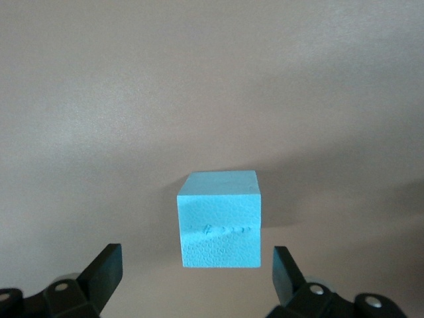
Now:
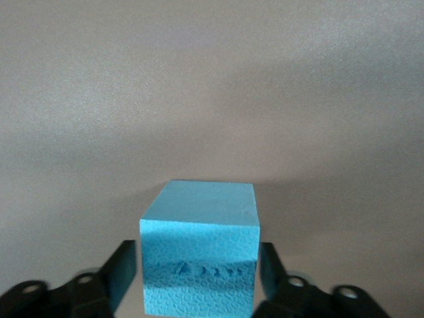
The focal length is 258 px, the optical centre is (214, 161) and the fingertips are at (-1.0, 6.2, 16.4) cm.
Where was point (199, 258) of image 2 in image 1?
[220, 220]
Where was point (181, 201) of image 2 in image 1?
[203, 184]
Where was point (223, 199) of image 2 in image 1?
[234, 181]
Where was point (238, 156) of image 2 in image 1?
[242, 150]
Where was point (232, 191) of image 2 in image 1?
[240, 176]
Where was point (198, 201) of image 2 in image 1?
[215, 183]
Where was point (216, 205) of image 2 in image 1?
[229, 185]
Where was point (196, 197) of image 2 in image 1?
[213, 181]
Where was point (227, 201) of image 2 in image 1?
[237, 182]
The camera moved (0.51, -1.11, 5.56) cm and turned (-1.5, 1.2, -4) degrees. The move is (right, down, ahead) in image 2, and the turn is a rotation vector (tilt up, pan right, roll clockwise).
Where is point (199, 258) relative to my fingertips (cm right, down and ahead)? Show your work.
Same point in image 1: (220, 220)
Lens distortion: small
Corrected for the turn = (220, 220) rotated by (1.5, -1.2, 4) degrees = (211, 213)
Shift in y = 213 - 258 = -45 px
Pixels from centre = 213 - 161 = 52 px
Depth = (focal length * move down - pixels from centre * move ahead) / shift = (258 * (-1.11) - 52 * 5.56) / (-45) = (-286.38 - 289.12) / (-45) = -575.5 / (-45) = 12.8 cm
Right of the camera = (x - centre x) * depth / focal length = (199 - 214) * 12.8 / 258 = -0.7 cm
Down from the camera = (y - centre y) * depth / focal length = (258 - 161) * 12.8 / 258 = 4.8 cm
Offset = (right, down, depth) - fingertips = (-0.7, 4.8, 12.8) - (-1.0, 6.2, 16.4) = (0.3, -1.4, -3.6) cm
If I closed now, would that point be between the fingertips? maybe
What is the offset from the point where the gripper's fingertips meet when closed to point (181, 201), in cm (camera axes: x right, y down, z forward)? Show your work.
Same point in image 1: (203, 184)
Lens distortion: small
Corrected for the turn = (203, 184) rotated by (1.5, -1.2, 4) degrees = (196, 176)
Shift in y = 176 - 201 = -25 px
Pixels from centre = 176 - 161 = 15 px
Depth = (focal length * move down - pixels from centre * move ahead) / shift = (258 * (-1.11) - 15 * 5.56) / (-25) = (-286.38 - 83.4) / (-25) = -369.78 / (-25) = 14.8 cm
Right of the camera = (x - centre x) * depth / focal length = (181 - 214) * 14.8 / 258 = -1.9 cm
Down from the camera = (y - centre y) * depth / focal length = (201 - 161) * 14.8 / 258 = 2.3 cm
Offset = (right, down, depth) - fingertips = (-1.9, 2.3, 14.8) - (-1.0, 6.2, 16.4) = (-0.9, -3.9, -1.6) cm
If I closed now, would that point be between the fingertips? no
